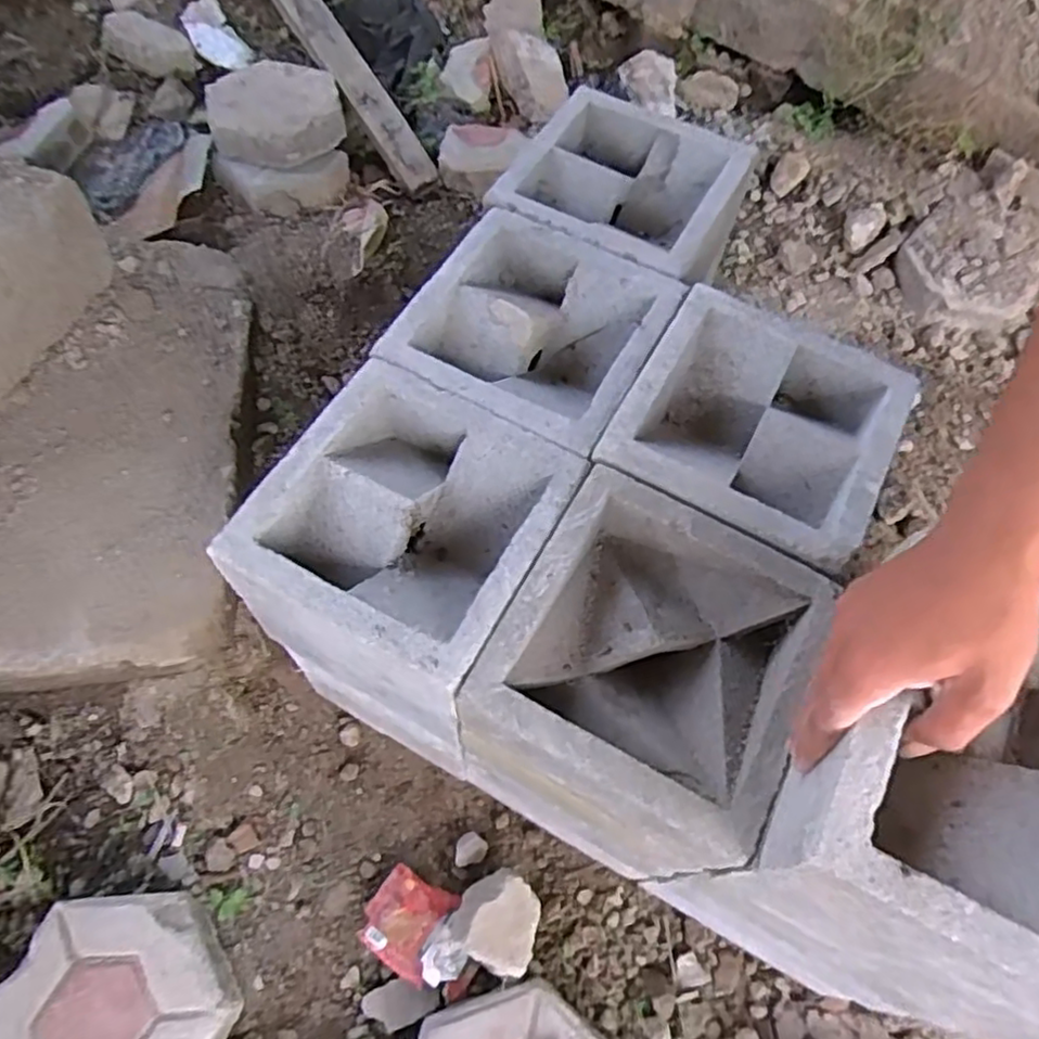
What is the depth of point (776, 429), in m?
0.554
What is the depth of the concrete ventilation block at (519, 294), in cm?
63.0
